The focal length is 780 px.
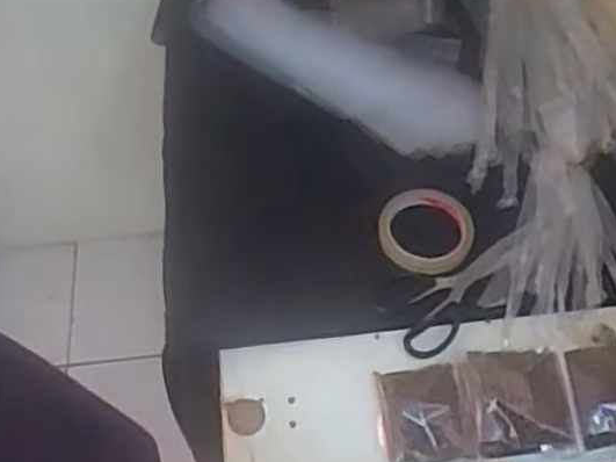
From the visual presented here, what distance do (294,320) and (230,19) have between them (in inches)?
16.45

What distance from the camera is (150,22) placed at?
3.882 feet

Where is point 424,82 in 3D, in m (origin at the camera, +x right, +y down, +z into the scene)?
(0.141, -0.180, 0.942)

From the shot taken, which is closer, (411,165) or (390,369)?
(390,369)

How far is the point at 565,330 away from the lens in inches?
29.93

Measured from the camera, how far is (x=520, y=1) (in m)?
0.945

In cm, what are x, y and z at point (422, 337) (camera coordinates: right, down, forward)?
(10.9, 10.0, 75.2)

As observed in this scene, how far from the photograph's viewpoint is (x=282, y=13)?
0.967 meters

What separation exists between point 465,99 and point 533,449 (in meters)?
0.417

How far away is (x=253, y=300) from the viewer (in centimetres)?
79.3

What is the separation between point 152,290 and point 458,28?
0.925 m

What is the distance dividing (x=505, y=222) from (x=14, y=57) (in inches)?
32.41

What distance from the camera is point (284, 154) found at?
0.941 meters

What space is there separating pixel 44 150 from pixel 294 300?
30.39 inches

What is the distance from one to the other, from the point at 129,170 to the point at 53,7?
0.363 metres

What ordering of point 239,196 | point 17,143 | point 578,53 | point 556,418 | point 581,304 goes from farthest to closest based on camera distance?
point 17,143, point 239,196, point 578,53, point 581,304, point 556,418

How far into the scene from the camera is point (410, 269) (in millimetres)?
794

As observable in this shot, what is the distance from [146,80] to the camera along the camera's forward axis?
1280mm

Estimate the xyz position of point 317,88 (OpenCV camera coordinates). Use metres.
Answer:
(0.011, -0.172, 0.937)

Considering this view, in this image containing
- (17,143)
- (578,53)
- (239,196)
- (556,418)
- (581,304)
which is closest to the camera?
(556,418)

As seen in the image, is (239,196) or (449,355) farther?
(239,196)

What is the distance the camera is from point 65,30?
1.194 meters
